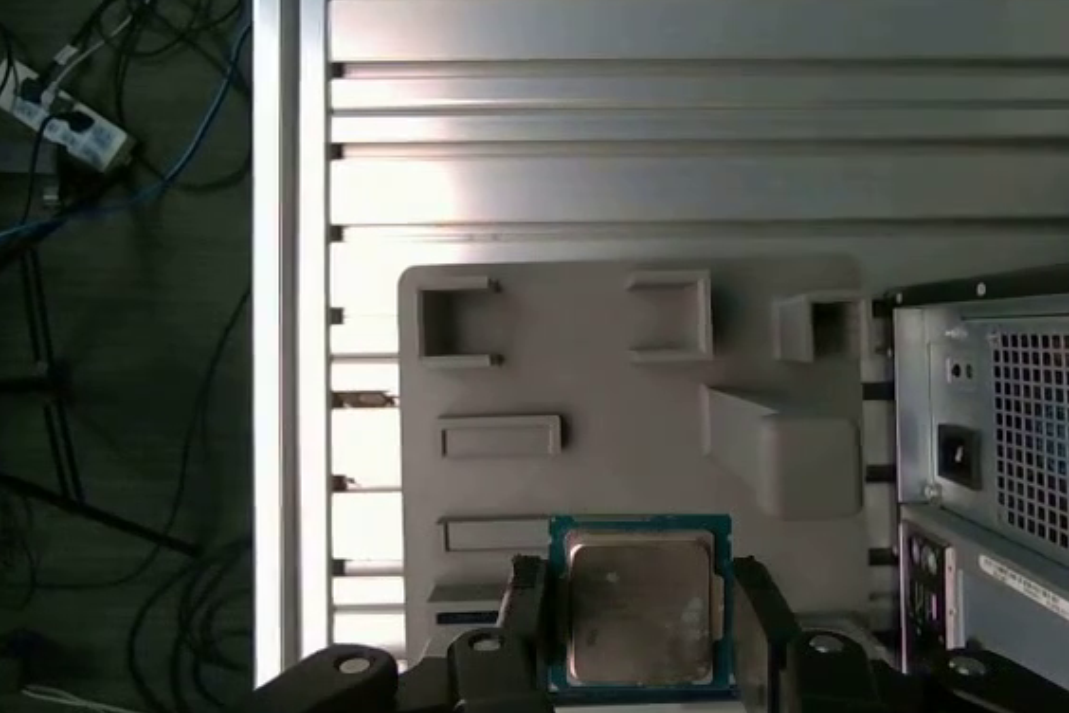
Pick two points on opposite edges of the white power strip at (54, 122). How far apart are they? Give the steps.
Real size ≈ 7.7 cm
Edge pixels: (45, 137), (71, 97)
Size in the image = √((71 - 45)² + (137 - 97)²) = 48 px
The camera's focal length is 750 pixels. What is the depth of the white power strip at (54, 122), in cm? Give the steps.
Distance = focal length × real size / size in the image = 750 × 7.7 / 48 = 120.3 cm
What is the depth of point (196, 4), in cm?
120.8
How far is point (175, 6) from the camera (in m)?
1.207
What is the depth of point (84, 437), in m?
1.180
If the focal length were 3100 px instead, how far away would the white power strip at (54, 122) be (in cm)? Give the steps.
Distance = focal length × real size / size in the image = 3100 × 7.7 / 48 = 497.3 cm
